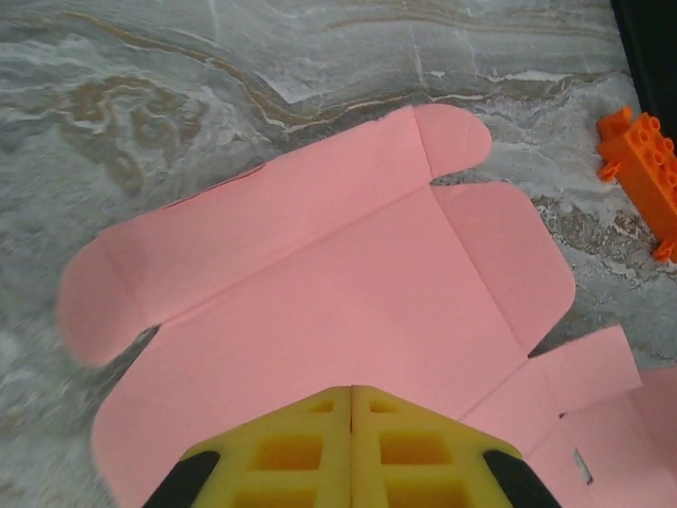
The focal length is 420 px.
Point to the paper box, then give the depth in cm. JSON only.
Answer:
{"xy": [318, 307], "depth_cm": 18.1}

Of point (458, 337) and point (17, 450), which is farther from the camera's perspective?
point (458, 337)

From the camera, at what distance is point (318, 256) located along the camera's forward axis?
0.607 feet

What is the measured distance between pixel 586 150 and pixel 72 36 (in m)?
0.282

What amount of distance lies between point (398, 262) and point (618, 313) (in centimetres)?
15.0

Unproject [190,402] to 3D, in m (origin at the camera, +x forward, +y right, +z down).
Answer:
(0.156, -0.058, 0.056)

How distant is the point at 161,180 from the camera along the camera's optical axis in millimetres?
167

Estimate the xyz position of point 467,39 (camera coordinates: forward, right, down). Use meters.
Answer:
(0.242, 0.072, -0.126)

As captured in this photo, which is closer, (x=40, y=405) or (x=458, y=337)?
(x=40, y=405)

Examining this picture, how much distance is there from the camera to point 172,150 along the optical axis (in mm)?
170

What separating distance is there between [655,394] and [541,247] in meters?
0.115

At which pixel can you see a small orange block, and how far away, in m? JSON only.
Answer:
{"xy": [640, 175], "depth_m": 0.256}

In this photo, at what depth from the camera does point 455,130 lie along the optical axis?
22.6 centimetres

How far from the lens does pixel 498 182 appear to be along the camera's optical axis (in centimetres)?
23.1

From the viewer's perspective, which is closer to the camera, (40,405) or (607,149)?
(40,405)

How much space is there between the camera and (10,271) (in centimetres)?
14.3

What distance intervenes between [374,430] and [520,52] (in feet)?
0.870

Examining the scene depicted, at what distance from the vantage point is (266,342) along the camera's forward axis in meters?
0.170

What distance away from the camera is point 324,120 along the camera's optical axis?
7.80 inches
